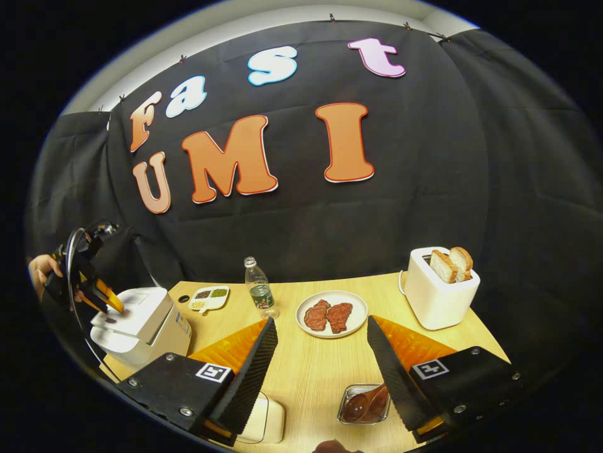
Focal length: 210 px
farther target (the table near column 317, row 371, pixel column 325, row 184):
pixel column 325, row 184
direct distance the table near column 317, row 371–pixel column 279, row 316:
24.9 centimetres
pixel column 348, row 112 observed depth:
52.7 centimetres
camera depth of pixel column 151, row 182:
68.5 centimetres
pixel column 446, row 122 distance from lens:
47.3 centimetres
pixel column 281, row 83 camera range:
50.9 centimetres
